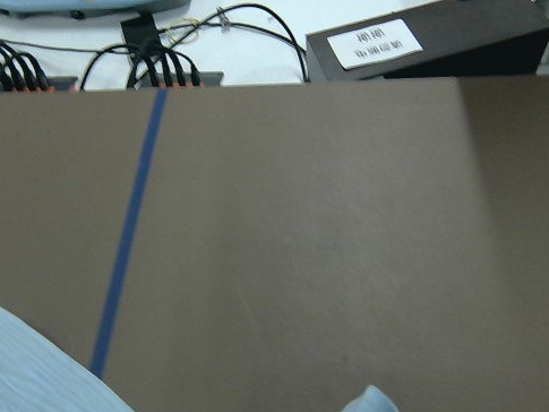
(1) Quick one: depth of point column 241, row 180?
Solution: Close to 15.7 in.
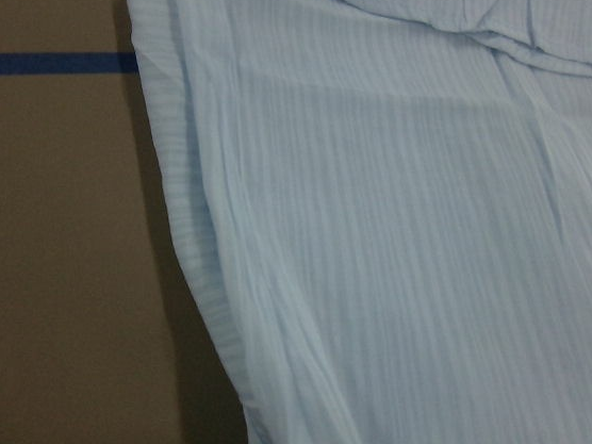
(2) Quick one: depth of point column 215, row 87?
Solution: Close to 7.7 in.
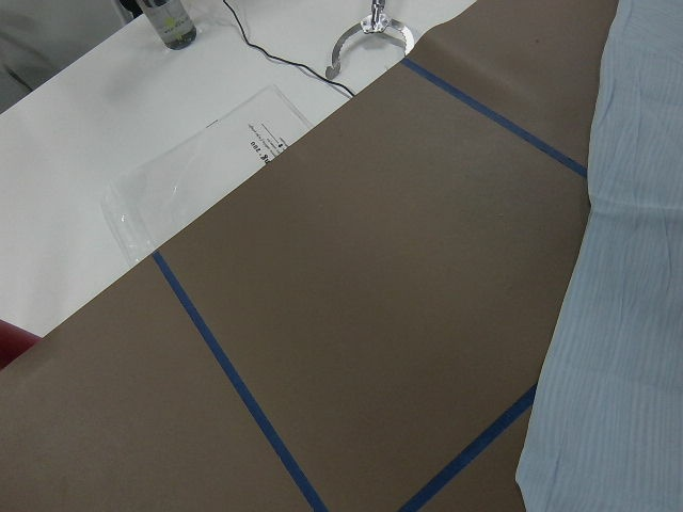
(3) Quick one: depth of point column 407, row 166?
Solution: Close to 22.2 in.
